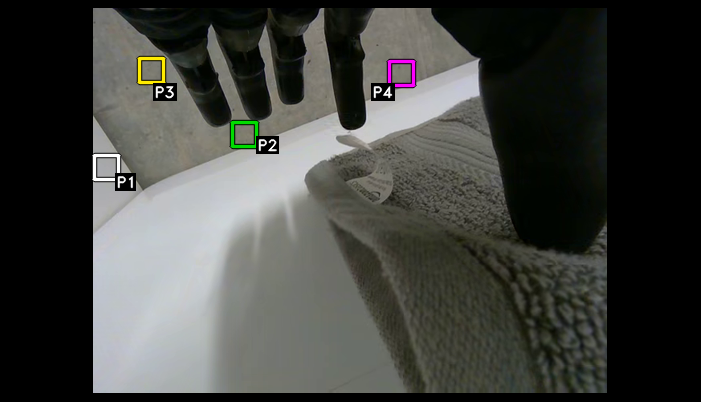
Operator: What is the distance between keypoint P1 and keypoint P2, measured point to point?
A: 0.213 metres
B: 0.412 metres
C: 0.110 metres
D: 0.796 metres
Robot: A: 0.213 metres
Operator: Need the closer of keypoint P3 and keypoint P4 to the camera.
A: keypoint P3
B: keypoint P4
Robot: A: keypoint P3
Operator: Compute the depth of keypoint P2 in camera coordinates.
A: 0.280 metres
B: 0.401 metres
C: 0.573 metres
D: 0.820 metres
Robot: C: 0.573 metres
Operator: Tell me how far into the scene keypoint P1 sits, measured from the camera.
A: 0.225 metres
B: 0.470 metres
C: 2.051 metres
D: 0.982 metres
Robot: B: 0.470 metres
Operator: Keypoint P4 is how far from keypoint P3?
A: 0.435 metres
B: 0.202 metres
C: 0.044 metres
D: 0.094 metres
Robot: A: 0.435 metres
